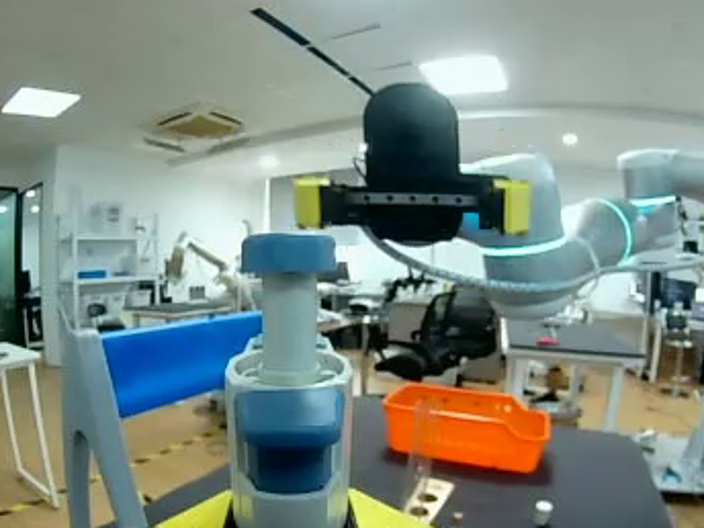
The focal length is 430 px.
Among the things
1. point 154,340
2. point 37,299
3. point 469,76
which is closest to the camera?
point 154,340

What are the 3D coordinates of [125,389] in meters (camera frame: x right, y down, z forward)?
(-0.174, 0.095, 0.293)

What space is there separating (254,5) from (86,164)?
129.06 inches

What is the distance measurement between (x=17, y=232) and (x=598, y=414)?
688.7 centimetres

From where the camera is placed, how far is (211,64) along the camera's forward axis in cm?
290.0

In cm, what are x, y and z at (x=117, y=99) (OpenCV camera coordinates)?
(-196.4, -153.6, 323.1)

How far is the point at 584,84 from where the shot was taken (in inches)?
118.93

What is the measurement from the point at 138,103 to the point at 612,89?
160.97 inches

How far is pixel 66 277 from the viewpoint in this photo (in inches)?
159.89

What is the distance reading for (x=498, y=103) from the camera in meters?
3.73

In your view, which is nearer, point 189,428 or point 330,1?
point 330,1

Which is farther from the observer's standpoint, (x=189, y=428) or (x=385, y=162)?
(x=189, y=428)

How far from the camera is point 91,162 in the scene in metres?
4.32

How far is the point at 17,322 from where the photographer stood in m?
4.53

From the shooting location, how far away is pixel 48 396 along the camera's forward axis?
2.96m

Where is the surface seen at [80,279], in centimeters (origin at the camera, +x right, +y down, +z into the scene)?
(-281.8, 7.9, 392.8)

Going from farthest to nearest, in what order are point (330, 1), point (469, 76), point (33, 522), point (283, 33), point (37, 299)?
1. point (37, 299)
2. point (469, 76)
3. point (283, 33)
4. point (330, 1)
5. point (33, 522)

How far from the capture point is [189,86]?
3251 millimetres

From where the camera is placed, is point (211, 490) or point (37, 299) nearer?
point (211, 490)

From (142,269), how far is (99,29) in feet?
11.12

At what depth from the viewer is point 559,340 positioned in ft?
6.59

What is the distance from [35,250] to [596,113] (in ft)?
22.41

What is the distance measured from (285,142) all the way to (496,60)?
264.1 cm
